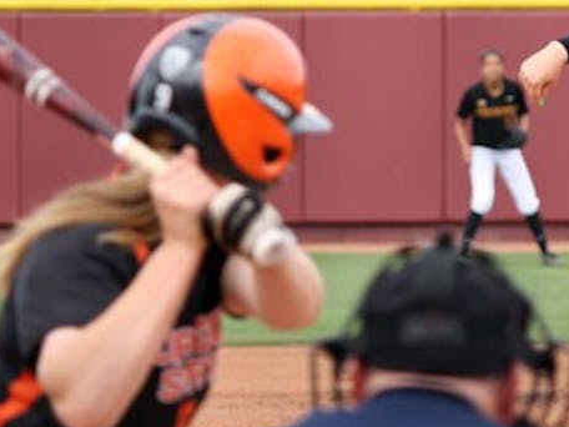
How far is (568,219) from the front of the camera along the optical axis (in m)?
45.9

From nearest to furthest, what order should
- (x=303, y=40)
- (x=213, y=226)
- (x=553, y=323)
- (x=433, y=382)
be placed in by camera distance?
(x=433, y=382), (x=213, y=226), (x=553, y=323), (x=303, y=40)

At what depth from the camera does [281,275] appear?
24.0 ft

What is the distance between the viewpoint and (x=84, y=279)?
6.94 meters

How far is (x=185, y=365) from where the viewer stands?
743 cm

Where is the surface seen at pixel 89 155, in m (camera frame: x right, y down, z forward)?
(-1.97, -0.58, 45.90)

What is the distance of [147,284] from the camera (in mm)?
6798

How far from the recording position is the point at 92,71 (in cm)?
4569

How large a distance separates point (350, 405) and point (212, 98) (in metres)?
2.64

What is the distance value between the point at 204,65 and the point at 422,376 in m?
2.01

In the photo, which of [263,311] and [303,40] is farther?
[303,40]

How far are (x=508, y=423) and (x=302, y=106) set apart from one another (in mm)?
1899

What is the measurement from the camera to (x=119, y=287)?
701 centimetres

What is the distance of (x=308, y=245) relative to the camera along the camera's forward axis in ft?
151

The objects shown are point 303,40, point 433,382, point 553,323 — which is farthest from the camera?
point 303,40

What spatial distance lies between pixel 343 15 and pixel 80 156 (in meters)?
3.03

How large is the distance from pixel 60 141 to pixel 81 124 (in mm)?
38203

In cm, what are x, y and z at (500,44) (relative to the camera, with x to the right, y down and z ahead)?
(218, -170, 4573)

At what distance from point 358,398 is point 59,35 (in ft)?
130

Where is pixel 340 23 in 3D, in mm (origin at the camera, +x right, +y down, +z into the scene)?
(554, -1899, 45425)

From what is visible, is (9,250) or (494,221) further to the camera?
(494,221)

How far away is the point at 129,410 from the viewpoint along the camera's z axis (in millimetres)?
7286

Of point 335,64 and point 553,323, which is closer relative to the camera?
point 553,323
